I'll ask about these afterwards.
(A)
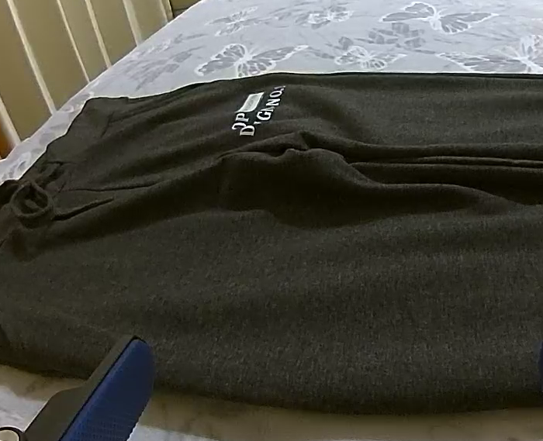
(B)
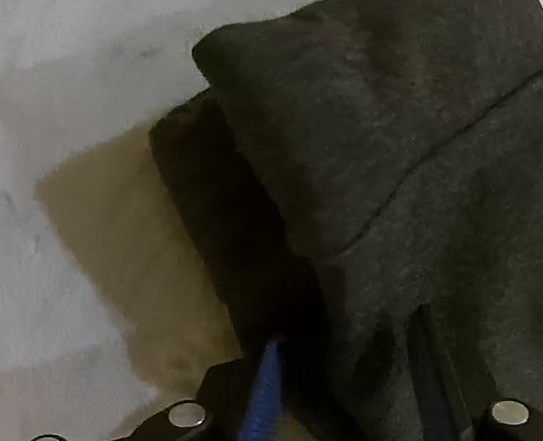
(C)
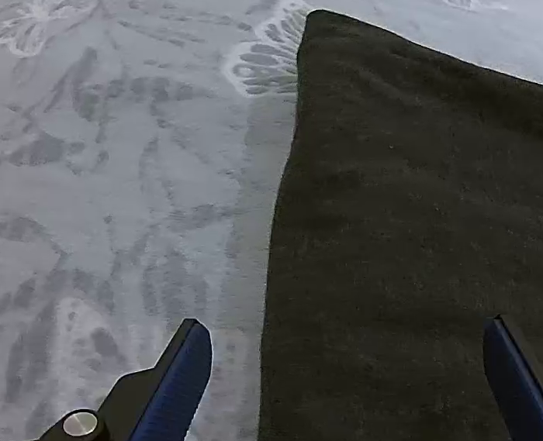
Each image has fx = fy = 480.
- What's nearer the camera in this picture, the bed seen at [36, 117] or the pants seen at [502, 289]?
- The pants.
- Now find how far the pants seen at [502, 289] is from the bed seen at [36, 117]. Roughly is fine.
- 21 centimetres.
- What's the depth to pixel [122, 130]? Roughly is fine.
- 20 centimetres.
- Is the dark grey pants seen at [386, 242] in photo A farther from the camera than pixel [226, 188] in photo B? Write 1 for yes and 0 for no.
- 1
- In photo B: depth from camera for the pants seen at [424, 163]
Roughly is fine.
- 12 centimetres.
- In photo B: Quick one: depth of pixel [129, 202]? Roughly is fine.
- 12 centimetres.
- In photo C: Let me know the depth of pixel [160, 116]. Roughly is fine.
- 21 centimetres.
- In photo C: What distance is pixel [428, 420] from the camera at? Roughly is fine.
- 13 centimetres.
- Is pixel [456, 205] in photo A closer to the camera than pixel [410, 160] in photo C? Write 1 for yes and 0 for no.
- 0
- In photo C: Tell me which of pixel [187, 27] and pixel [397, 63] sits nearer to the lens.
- Pixel [397, 63].
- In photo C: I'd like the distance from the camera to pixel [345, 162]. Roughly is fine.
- 18 centimetres.
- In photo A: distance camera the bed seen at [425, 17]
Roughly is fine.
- 57 centimetres.
